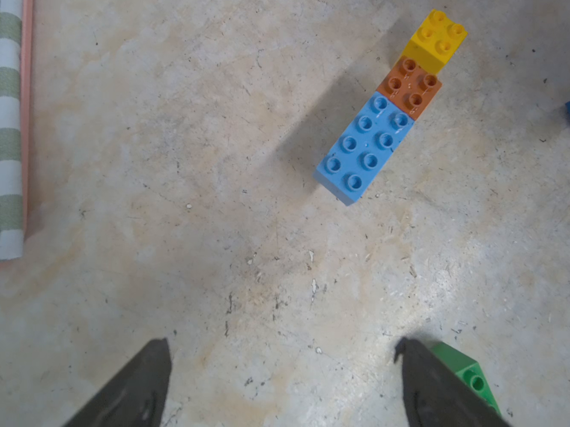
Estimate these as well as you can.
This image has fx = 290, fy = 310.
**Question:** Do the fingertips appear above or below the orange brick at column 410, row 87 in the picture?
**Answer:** The fingertips appear below the orange brick at column 410, row 87 in the picture.

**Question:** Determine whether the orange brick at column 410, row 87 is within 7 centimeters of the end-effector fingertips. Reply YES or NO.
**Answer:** NO

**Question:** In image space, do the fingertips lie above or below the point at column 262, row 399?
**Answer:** The fingertips appear above the point at column 262, row 399 in the photo.

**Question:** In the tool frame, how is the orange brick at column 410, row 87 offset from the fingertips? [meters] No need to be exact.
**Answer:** It's 0.09 meters to the right, 0.06 meters up and 0.13 meters forward in the gripper's frame.

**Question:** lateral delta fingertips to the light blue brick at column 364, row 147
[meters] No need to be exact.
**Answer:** About 0.06 meters to the right, I think.

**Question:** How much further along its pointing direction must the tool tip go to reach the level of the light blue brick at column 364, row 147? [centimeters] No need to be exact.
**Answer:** The light blue brick at column 364, row 147 is 10 centimeters ahead.

